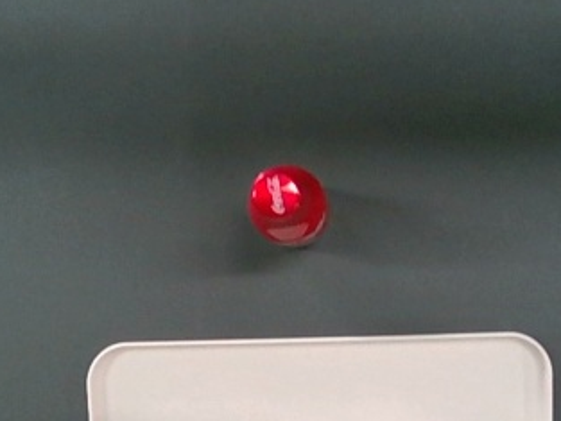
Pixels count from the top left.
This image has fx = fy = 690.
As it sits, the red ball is 6 inches tall.
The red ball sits 16 inches from the camera.
